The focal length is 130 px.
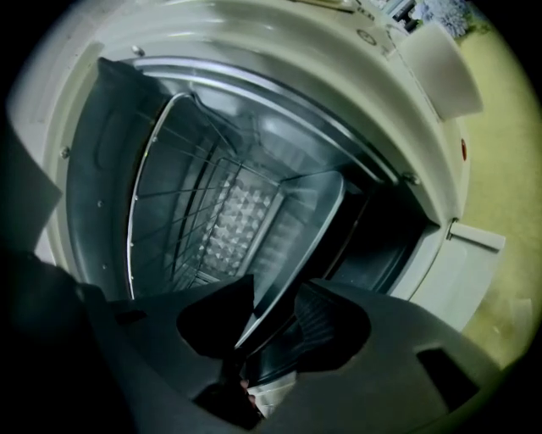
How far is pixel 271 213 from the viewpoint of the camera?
0.284 m

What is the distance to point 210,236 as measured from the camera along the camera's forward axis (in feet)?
0.950

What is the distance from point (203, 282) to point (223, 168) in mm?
297

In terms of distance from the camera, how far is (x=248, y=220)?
288 mm

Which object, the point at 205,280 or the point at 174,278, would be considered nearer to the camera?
the point at 174,278

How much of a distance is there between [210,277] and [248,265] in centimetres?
11.6

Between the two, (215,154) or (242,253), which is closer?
(215,154)

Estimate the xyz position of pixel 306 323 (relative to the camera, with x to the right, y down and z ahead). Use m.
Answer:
(0.024, 0.078, 0.073)

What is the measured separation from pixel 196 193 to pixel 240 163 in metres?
0.111

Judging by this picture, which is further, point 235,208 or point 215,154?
point 235,208

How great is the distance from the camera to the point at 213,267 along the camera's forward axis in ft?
1.005

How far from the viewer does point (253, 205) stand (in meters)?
0.281

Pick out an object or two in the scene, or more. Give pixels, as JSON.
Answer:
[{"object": "wire rack", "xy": [170, 196]}]

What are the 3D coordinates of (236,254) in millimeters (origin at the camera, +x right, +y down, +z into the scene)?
(-90, 103, 304)

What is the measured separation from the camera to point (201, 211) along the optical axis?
0.270 meters

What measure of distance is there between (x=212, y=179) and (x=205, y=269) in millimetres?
234

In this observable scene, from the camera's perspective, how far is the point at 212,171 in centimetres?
24.7

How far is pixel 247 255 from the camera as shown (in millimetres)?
305
